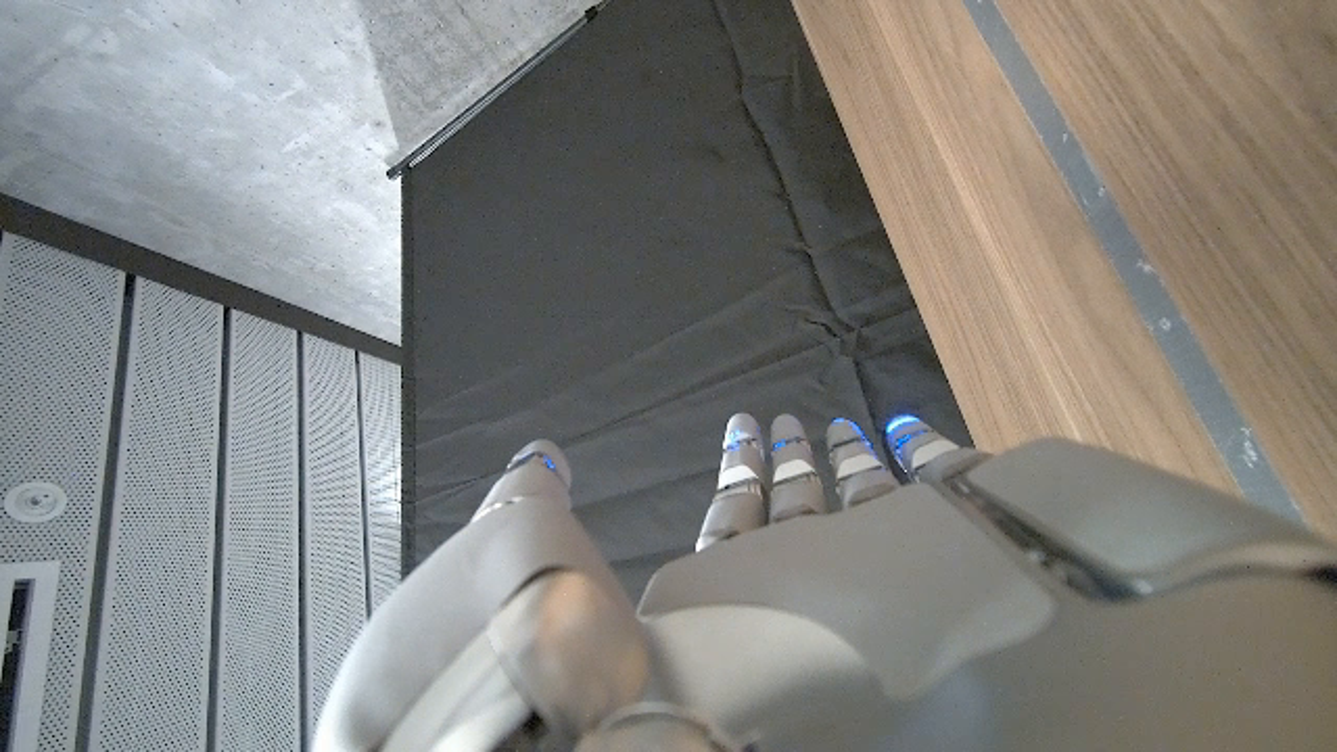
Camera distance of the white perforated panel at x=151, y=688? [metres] 1.011 m.
